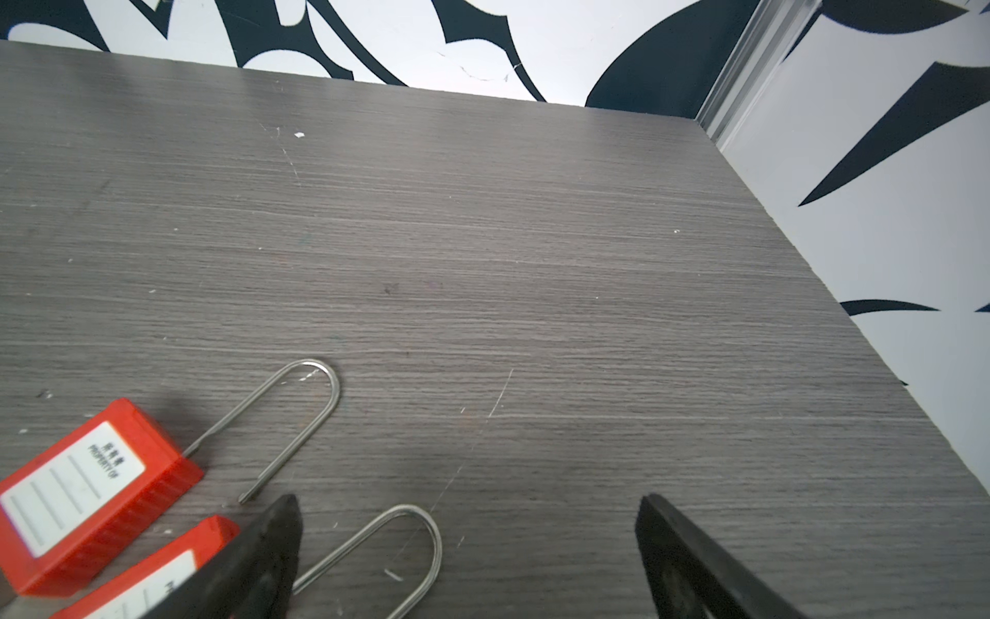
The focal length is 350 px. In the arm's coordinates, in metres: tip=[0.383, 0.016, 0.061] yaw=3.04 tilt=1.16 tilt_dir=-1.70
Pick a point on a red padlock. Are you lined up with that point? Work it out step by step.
Red padlock: at (87, 495)
Spot straight below the gripper: (459, 544)
Offset right in the picture ≈ -0.127 m
Offset up in the picture ≈ 0.010 m
Picture right, in the arm's axes = (cos(yaw), sin(yaw)) = (cos(3.04), sin(3.04)) = (-0.995, 0.101)
Picture up, in the arm's axes = (-sin(yaw), cos(yaw)) = (-0.101, -0.995)
Move = offset right × picture right + offset up × picture up = -0.127 × (-0.995, 0.101) + 0.010 × (-0.101, -0.995) = (0.125, -0.023) m
Target = tip + move = (0.383, 0.016) + (0.125, -0.023) = (0.508, -0.007) m
Distance to move = √(0.125² + (-0.023)²) = 0.127 m
Lined up (within 0.02 m)? 0.127 ≥ 0.02, so no
